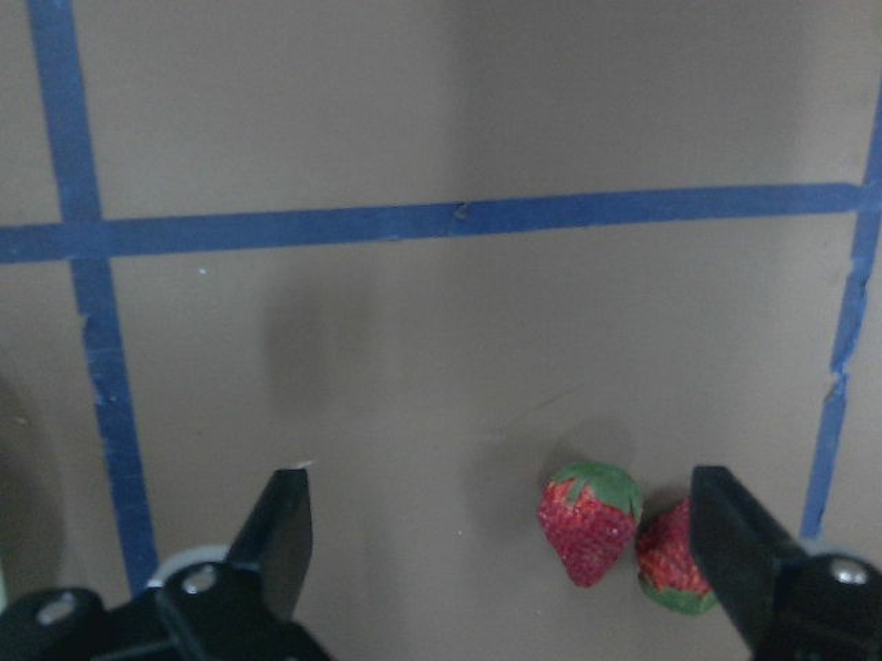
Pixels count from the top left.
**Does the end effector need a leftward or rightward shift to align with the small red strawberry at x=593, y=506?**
right

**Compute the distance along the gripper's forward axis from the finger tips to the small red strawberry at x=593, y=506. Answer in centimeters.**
3.3

